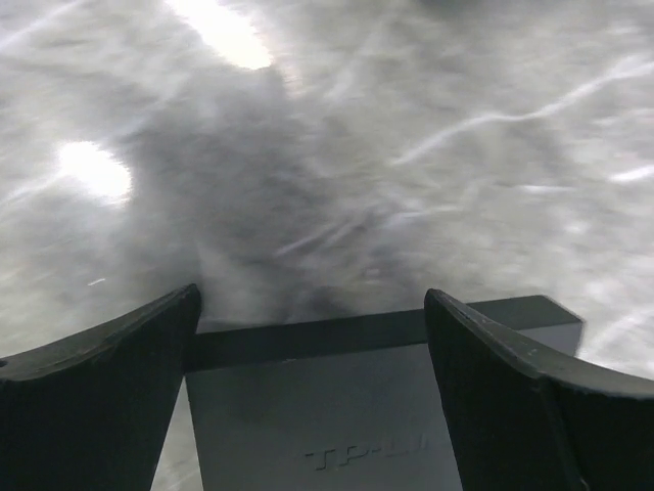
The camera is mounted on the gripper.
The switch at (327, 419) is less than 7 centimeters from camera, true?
no

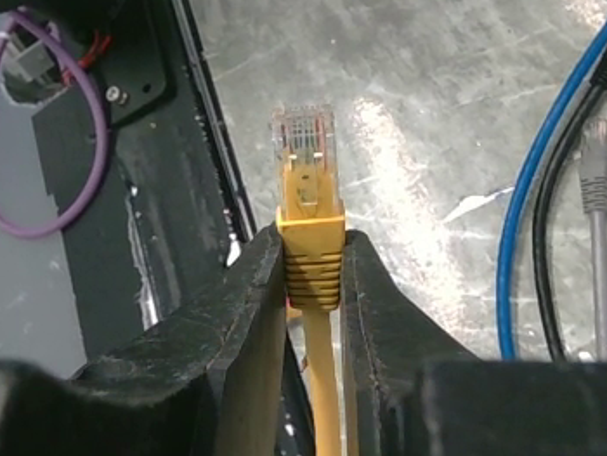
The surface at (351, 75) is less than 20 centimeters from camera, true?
no

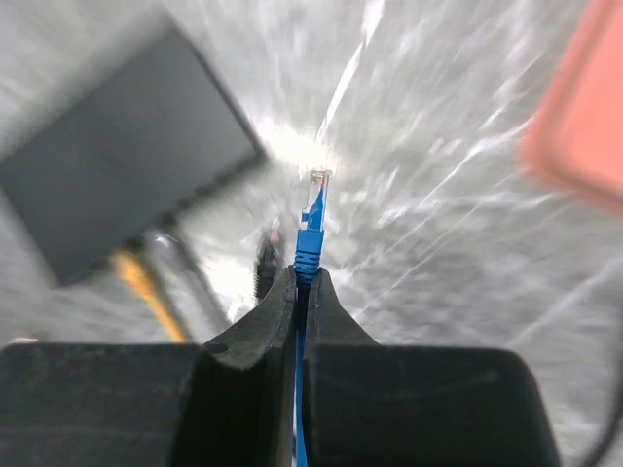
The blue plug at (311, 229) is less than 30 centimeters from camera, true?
yes

